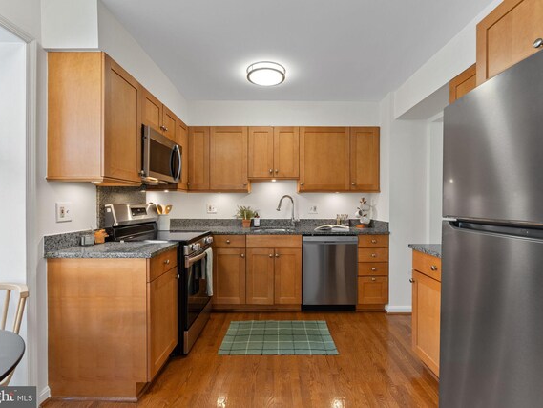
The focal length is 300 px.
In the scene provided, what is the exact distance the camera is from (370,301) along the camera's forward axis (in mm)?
3279

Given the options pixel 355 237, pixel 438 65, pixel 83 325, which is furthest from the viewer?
pixel 355 237

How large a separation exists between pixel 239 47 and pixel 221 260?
6.94 ft

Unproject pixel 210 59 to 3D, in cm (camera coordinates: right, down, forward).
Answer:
(-53, -124, 256)

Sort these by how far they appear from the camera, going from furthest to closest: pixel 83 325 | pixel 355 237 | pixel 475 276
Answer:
pixel 355 237
pixel 83 325
pixel 475 276

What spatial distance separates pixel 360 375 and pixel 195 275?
4.90ft

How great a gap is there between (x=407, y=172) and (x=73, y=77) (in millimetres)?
3136

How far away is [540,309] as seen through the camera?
72 cm

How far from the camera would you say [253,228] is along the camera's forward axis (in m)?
3.59

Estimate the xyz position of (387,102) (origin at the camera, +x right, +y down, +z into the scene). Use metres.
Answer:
(1.33, -1.16, 3.35)

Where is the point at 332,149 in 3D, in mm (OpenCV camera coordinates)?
(742, -660, 3569)

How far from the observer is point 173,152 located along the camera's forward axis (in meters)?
2.85

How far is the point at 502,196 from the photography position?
0.84 m

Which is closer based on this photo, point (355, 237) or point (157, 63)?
point (157, 63)

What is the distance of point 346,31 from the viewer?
2.10 m

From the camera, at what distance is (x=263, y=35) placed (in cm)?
217

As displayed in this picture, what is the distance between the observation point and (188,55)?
249 cm

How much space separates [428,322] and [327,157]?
2157 millimetres

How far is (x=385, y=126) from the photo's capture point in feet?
11.3

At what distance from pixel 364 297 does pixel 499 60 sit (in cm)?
257

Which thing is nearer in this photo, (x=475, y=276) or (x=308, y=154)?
(x=475, y=276)

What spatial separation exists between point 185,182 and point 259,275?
4.47ft

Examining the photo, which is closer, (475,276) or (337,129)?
(475,276)
